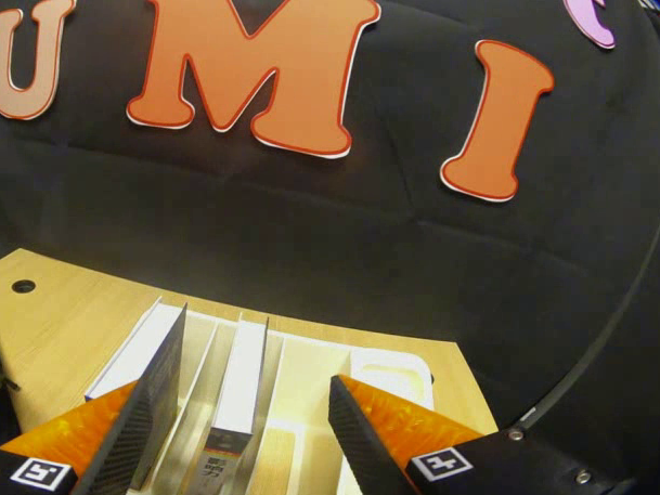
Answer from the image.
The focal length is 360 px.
Depth estimate for the spot at pixel (171,472), please. [meters] Return JSON.
=> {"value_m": 0.300}
Depth estimate for the bookshelf at (390,368), please. [meters] Return JSON.
=> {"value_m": 0.388}
Depth estimate for the spot at pixel (232,452), please. [meters] Return JSON.
=> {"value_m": 0.205}
Depth estimate for the spot at pixel (33,327), please. [meters] Return JSON.
=> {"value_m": 0.443}
Depth estimate for the spot at pixel (453,50), please. [meters] Return JSON.
=> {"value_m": 0.453}
Depth estimate for the spot at pixel (51,288), please. [meters] Return JSON.
=> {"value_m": 0.567}
Depth to the spot at pixel (517,312), please. [meters] Return JSON.
=> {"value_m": 0.701}
Guess how far the spot at pixel (51,282) is from the lens. [meters] Return JSON.
=> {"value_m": 0.585}
